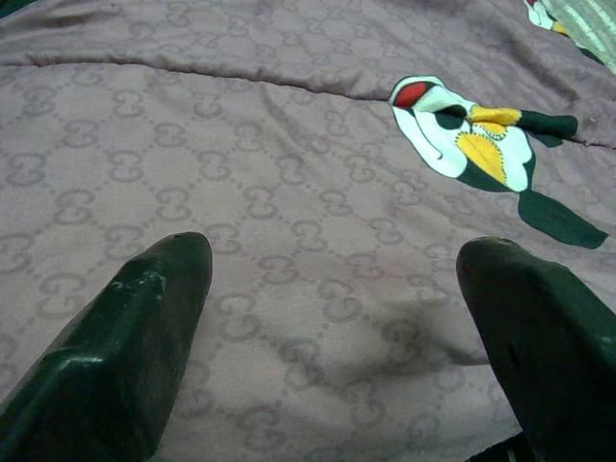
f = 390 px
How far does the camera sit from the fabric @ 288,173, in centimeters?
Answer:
~17.4 centimeters
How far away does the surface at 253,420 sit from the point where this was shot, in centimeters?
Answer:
~10.7 centimeters
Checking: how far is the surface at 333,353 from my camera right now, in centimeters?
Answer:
~11.7 centimeters
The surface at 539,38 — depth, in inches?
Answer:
~14.7 inches
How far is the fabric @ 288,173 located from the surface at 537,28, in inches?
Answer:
~14.9 inches
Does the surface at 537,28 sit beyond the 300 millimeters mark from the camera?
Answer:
Yes
